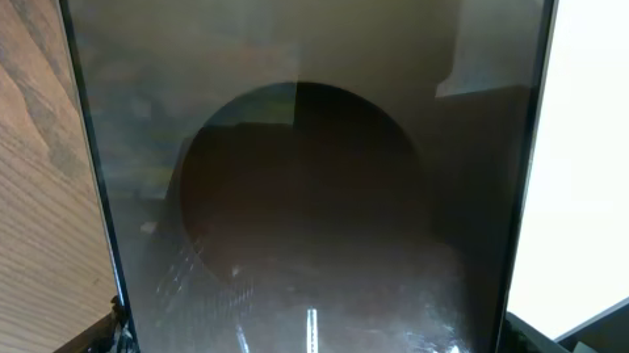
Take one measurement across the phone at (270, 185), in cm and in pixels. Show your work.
Actual size: about 8.0 cm
Endpoints: (97, 185), (524, 185)
Size in pixels = 524 - 97 = 427 px
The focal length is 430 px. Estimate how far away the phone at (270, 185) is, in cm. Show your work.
Distance from the camera = focal length * actual size / size in pixels = 430 * 8.0 / 427 = 8.1 cm
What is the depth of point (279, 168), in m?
0.08
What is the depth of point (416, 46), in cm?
7.1
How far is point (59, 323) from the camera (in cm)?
25.9
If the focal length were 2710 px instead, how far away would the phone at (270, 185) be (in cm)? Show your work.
Distance from the camera = focal length * actual size / size in pixels = 2710 * 8.0 / 427 = 50.8 cm
